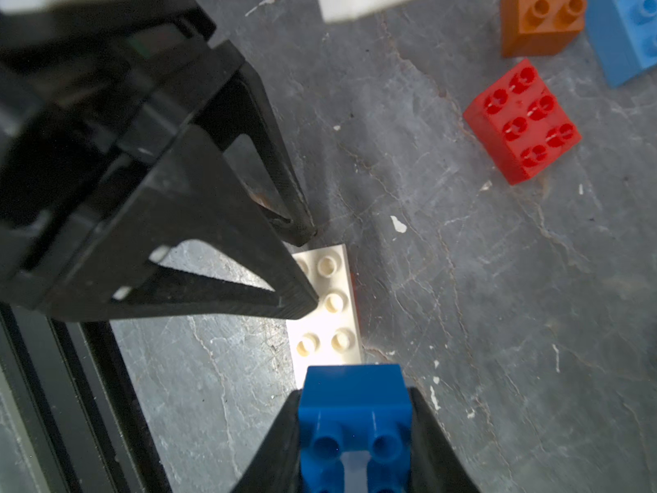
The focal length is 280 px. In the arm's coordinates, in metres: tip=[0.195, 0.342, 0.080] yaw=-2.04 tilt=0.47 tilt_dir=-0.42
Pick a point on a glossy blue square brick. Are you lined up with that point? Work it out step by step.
Glossy blue square brick: pixel (353, 409)
Going straight down, the gripper lands at: (355, 403)
Gap right in the picture ≈ 0.000 m
Gap up in the picture ≈ 0.008 m (as if seen from straight overhead; perspective puts the point's pixel below the landing spot)
Picture right, in the arm's axes = (cos(yaw), sin(yaw)) = (cos(-2.04), sin(-2.04)) = (-0.452, -0.892)
Picture up, in the arm's axes = (-sin(yaw), cos(yaw)) = (0.892, -0.452)
Move = gap right · picture right + gap up · picture up = 0.000 · (-0.452, -0.892) + 0.008 · (0.892, -0.452) = (0.007, -0.004) m
New position = tip + move = (0.195, 0.342) + (0.007, -0.004) = (0.202, 0.338) m
Distance to move = √(0.007² + (-0.004)²) = 0.008 m
Lined up (within 0.02 m)? 0.008 < 0.02, so yes
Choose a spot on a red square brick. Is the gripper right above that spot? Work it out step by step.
Red square brick: pixel (521, 122)
Going straight down, the gripper lands at: (355, 403)
Gap right in the picture ≈ 0.081 m
Gap up in the picture ≈ 0.110 m
Picture right, in the arm's axes = (cos(yaw), sin(yaw)) = (cos(-2.04), sin(-2.04)) = (-0.452, -0.892)
Picture up, in the arm's axes = (-sin(yaw), cos(yaw)) = (0.892, -0.452)
Move = gap right · picture right + gap up · picture up = 0.081 · (-0.452, -0.892) + 0.110 · (0.892, -0.452) = (0.062, -0.122) m
New position = tip + move = (0.195, 0.342) + (0.062, -0.122) = (0.257, 0.220) m
Distance to move = √(0.062² + (-0.122)²) = 0.137 m
Lined up (within 0.02 m)? 0.137 ≥ 0.02, so no
